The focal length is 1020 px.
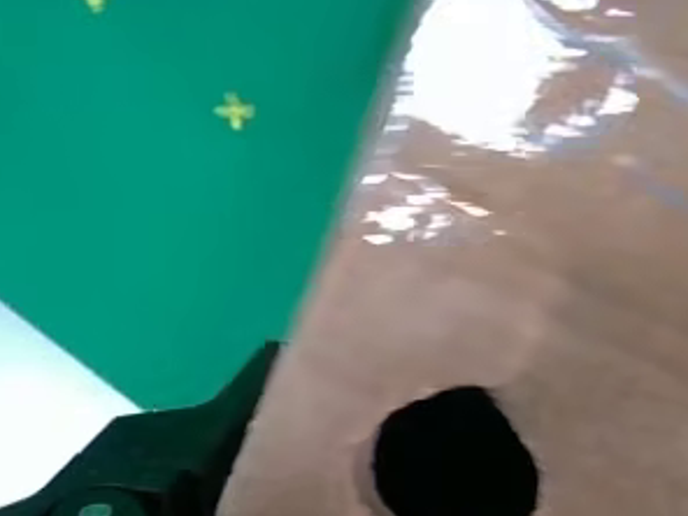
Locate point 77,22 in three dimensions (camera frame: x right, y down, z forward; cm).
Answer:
(-9.1, -8.1, 36.2)

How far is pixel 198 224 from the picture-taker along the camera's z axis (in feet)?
1.25

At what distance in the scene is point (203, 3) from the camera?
0.35 m

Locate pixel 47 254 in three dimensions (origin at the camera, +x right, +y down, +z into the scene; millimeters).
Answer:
(-114, -1, 402)

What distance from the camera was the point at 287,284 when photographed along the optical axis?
38.0cm

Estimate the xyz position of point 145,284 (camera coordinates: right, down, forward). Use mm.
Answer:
(-76, 11, 395)

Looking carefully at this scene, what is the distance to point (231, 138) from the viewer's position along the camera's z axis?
36.4cm

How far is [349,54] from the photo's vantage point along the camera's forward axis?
34.3cm

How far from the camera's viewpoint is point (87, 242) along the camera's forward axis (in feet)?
1.30

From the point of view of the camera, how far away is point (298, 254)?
1.228 feet

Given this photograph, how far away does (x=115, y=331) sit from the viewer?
40.6 cm

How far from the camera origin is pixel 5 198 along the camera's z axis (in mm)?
397
